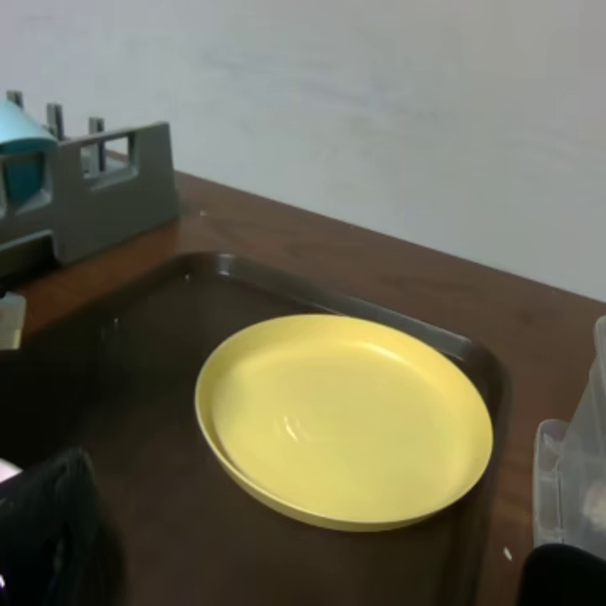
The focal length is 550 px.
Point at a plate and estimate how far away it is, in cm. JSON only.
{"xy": [342, 414], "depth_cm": 35.5}
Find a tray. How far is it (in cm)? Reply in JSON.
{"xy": [91, 388], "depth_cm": 33.7}
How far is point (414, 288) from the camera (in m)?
0.534
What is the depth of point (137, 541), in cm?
25.7
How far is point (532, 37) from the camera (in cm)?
50.8
